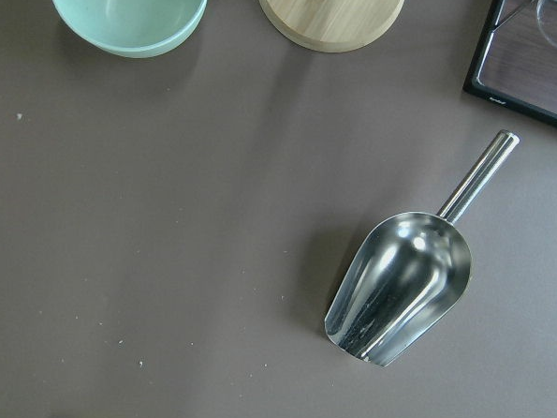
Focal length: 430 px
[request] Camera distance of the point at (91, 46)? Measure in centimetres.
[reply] 41.2 centimetres or so.
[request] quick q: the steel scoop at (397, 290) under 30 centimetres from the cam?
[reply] no
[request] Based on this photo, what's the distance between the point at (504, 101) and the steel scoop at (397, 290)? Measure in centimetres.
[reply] Best guess: 21.3 centimetres.
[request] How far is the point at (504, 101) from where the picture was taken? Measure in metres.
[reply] I'd estimate 0.422 metres.
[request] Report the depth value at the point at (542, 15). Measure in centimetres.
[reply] Roughly 43.1 centimetres.
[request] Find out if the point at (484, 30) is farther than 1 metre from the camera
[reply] no
